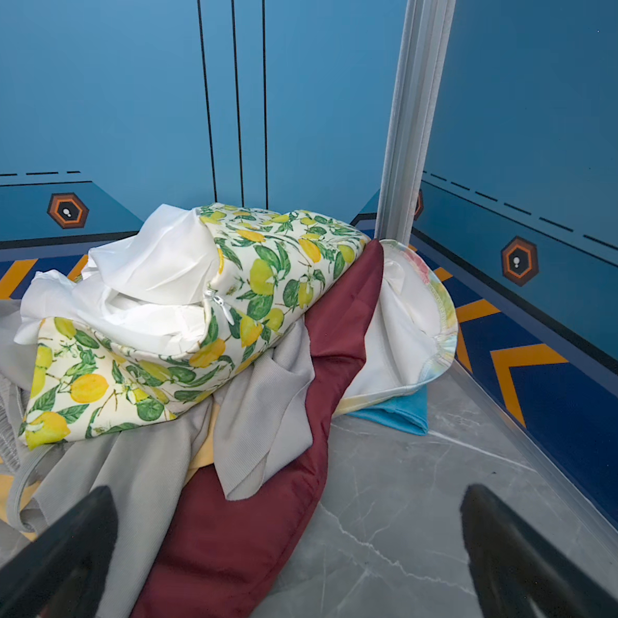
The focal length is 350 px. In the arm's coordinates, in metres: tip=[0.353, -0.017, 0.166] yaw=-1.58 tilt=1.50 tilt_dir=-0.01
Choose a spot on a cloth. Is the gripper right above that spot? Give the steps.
Cloth: at (395, 416)
Spot straight below the gripper: below the picture
Gap right in the picture ≈ 0.100 m
Gap up in the picture ≈ 0.165 m
Picture right, in the arm's axes = (cos(yaw), sin(yaw)) = (cos(-1.58), sin(-1.58)) = (-0.009, -1.000)
Picture up, in the arm's axes = (-sin(yaw), cos(yaw)) = (1.000, -0.009)
Move = gap right · picture right + gap up · picture up = 0.100 · (-0.009, -1.000) + 0.165 · (1.000, -0.009) = (0.164, -0.101) m
Target = tip + move = (0.353, -0.017) + (0.164, -0.101) = (0.517, -0.118) m
Distance to move = √(0.164² + (-0.101)²) = 0.193 m
Lined up (within 0.02 m)? 0.193 ≥ 0.02, so no
